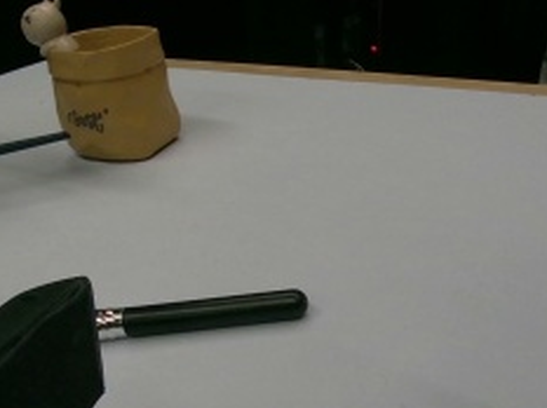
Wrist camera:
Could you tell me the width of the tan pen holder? Just about 0.077 m.
